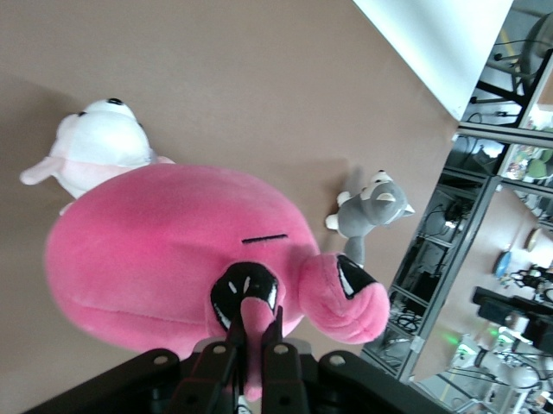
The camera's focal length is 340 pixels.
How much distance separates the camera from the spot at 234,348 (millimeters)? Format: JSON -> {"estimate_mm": 119}
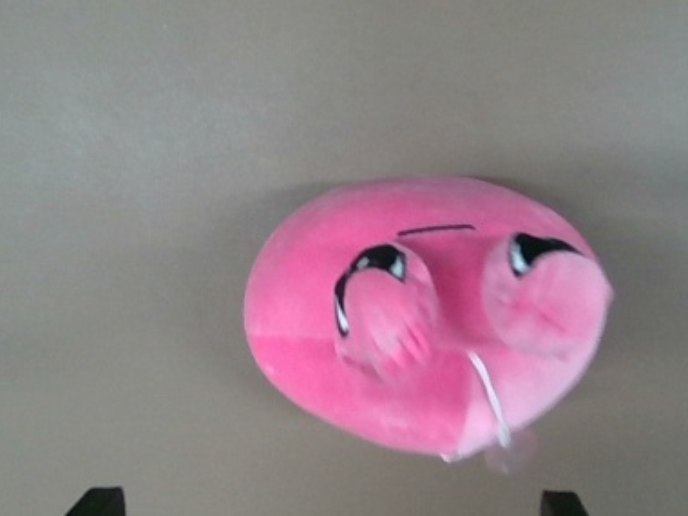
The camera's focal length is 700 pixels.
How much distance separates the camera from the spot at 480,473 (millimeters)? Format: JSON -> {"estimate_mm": 461}
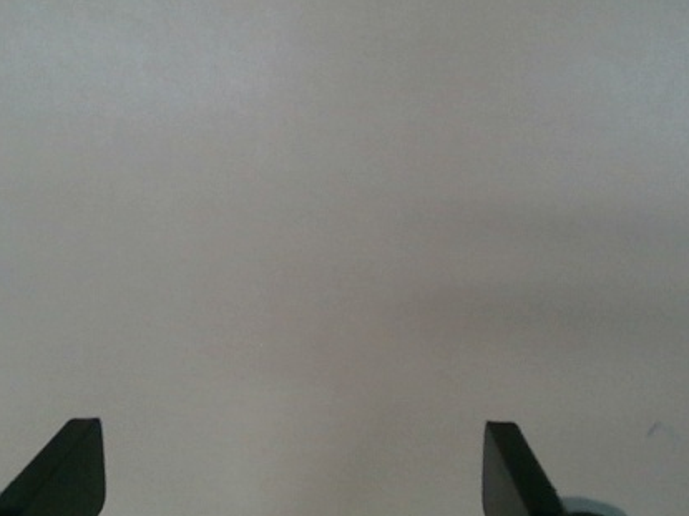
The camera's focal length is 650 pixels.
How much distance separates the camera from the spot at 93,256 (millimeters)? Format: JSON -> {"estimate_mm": 650}
